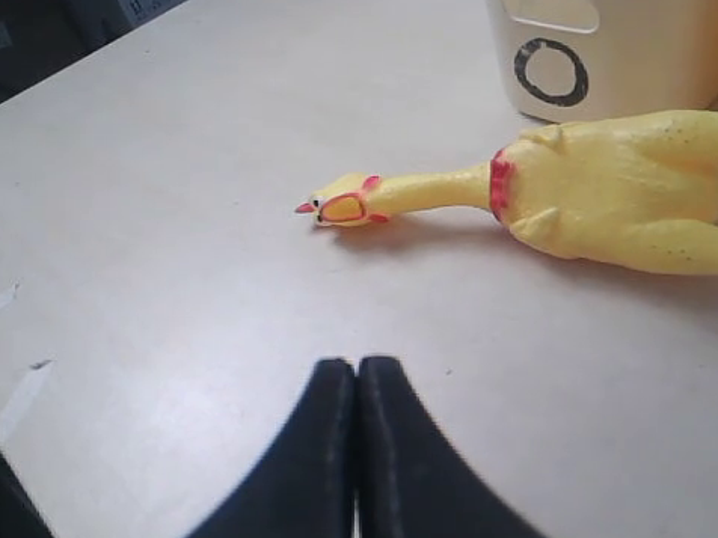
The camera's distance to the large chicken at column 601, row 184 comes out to 430 mm.
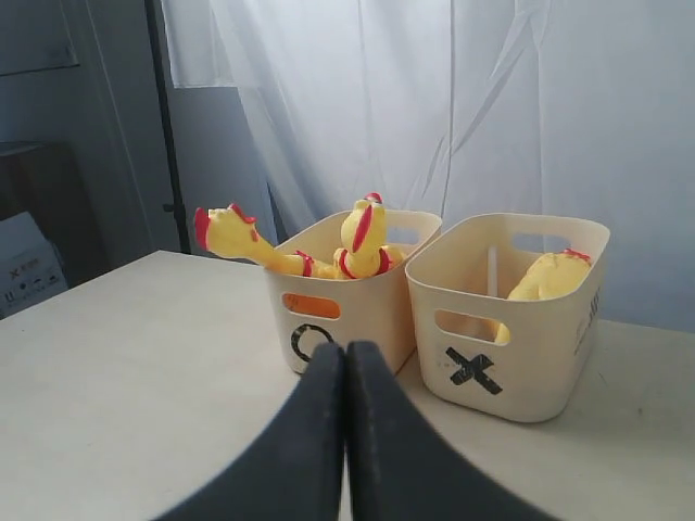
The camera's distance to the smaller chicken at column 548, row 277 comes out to 627 mm.
